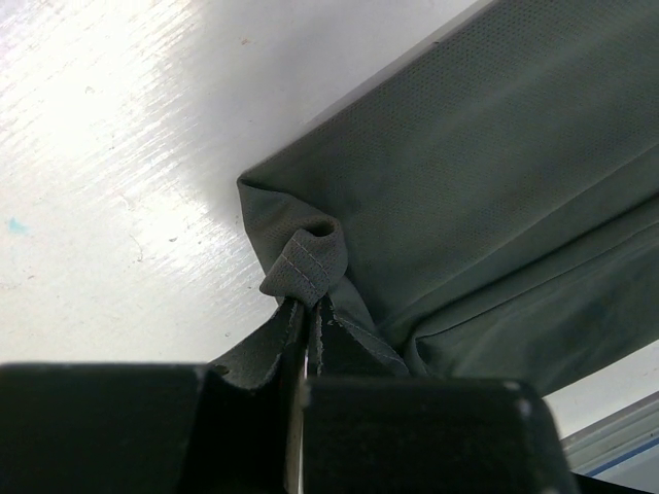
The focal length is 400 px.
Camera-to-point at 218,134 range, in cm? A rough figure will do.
14 centimetres

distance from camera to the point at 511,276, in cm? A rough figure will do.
20 centimetres

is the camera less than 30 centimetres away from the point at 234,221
Yes

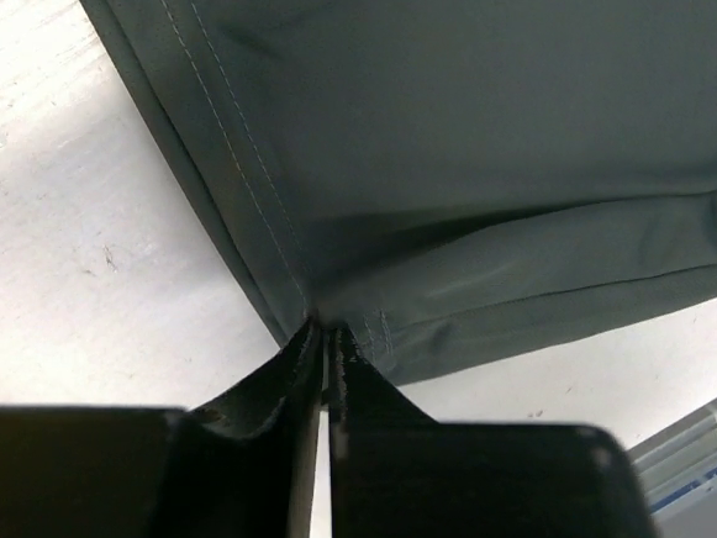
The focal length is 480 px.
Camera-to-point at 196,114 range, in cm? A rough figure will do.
13 centimetres

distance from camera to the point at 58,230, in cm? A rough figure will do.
14 centimetres

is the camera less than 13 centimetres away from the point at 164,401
No

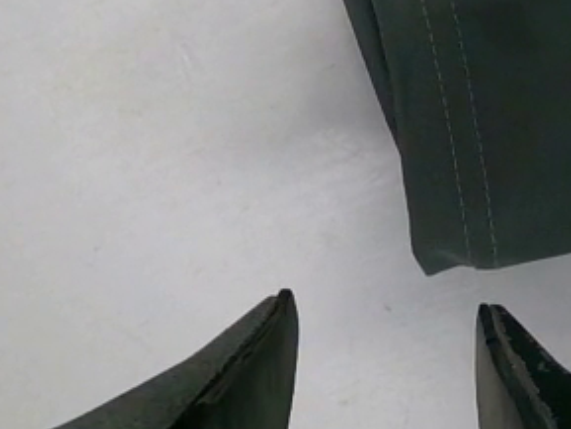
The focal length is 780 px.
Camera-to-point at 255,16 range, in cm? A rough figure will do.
19 centimetres

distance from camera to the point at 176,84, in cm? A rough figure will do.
20 centimetres

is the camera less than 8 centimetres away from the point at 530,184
No

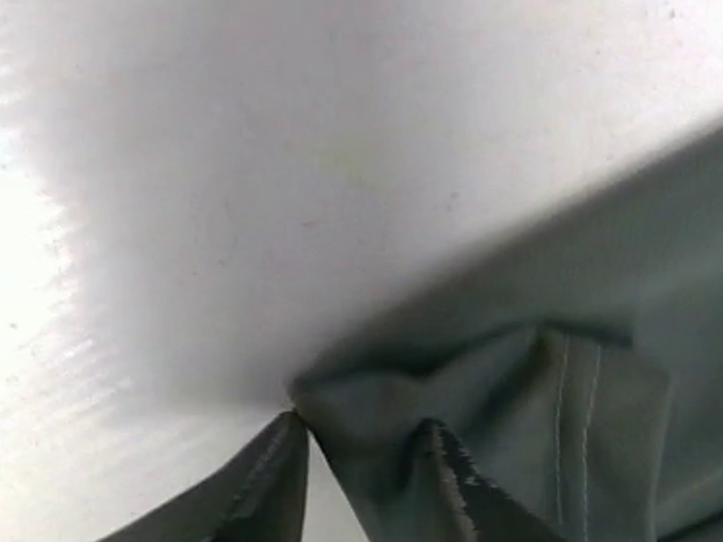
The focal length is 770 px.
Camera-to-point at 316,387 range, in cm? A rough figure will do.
15 centimetres

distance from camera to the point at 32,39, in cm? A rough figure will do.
11 centimetres

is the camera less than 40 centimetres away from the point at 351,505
Yes

